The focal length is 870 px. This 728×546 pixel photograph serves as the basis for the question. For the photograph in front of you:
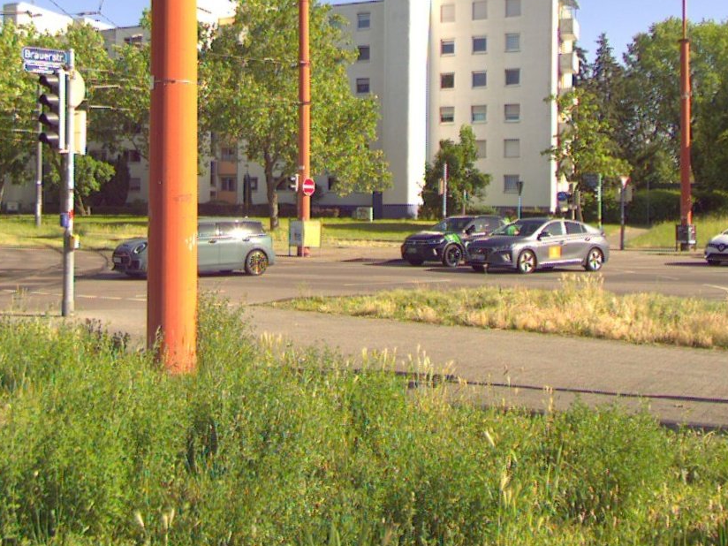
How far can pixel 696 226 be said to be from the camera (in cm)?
5666

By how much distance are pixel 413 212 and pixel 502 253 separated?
42.9 metres

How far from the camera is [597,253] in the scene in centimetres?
2616

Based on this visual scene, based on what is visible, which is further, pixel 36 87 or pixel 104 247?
pixel 104 247

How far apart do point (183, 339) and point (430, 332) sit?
405 cm

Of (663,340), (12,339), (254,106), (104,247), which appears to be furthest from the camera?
(254,106)

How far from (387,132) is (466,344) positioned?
62.8 m

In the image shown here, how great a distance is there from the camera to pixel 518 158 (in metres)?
72.8

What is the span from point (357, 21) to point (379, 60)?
6.76 metres

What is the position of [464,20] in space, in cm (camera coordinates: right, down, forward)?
(815, -2020, 7335)

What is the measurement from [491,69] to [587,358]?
66.4m

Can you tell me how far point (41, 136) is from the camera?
1197 centimetres

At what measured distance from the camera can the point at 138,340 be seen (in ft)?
25.9

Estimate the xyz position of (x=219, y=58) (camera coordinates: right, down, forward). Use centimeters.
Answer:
(-969, -1382, 5694)

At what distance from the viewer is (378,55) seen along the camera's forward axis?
7587 cm

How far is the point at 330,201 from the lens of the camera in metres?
72.9

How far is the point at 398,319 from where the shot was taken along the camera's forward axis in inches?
485

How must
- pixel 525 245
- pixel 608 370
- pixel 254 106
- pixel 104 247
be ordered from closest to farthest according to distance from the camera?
pixel 608 370
pixel 525 245
pixel 104 247
pixel 254 106

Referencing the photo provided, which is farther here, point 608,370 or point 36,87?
point 36,87

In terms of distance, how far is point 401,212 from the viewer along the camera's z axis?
66.4m

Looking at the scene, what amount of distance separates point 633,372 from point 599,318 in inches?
127

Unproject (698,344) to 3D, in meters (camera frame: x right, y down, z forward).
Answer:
(3.72, 0.74, 10.76)

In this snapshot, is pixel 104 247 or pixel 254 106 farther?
pixel 254 106
